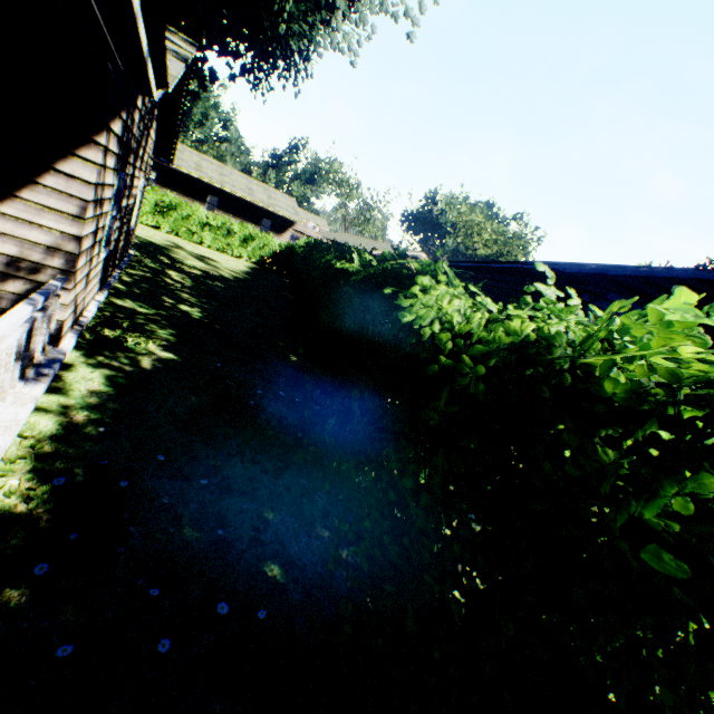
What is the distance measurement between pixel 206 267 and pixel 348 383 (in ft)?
49.9

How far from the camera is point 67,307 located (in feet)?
15.7

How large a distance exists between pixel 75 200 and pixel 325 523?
194 inches

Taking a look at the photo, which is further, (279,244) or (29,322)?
(279,244)

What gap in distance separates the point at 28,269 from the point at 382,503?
5.15 m

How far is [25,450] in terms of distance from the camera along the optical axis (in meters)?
3.38

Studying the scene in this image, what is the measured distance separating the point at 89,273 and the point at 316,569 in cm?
573

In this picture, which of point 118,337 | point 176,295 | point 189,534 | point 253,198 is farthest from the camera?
point 253,198

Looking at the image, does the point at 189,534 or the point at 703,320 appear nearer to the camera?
the point at 703,320

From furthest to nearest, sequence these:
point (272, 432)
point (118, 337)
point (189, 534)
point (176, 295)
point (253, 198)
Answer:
point (253, 198), point (176, 295), point (118, 337), point (272, 432), point (189, 534)

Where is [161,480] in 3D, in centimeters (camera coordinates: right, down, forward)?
(-202, 127, 369)

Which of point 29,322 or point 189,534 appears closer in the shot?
point 189,534

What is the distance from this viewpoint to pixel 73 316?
5.32 metres

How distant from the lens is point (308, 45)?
1683 centimetres

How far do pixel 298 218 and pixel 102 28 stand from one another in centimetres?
3468

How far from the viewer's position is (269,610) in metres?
2.87

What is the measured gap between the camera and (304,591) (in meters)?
3.14

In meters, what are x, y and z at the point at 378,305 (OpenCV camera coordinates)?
(0.24, -0.58, 3.96)

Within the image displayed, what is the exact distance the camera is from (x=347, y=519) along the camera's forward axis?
425cm

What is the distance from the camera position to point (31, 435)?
3576mm

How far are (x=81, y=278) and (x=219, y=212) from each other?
31025 millimetres

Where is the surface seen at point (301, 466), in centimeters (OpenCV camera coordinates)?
(-75, 150, 488)

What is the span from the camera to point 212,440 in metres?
4.66
